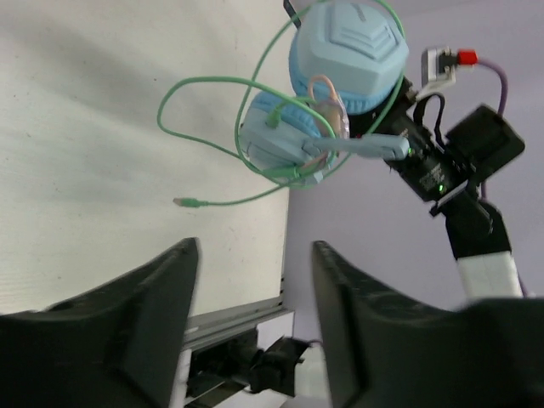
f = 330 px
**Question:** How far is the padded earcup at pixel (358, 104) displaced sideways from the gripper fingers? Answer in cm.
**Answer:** 7.5 cm right

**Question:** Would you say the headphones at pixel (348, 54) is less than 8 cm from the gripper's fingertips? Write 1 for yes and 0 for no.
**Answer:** 0

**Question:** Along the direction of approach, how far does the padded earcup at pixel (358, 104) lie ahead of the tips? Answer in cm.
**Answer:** 14.0 cm

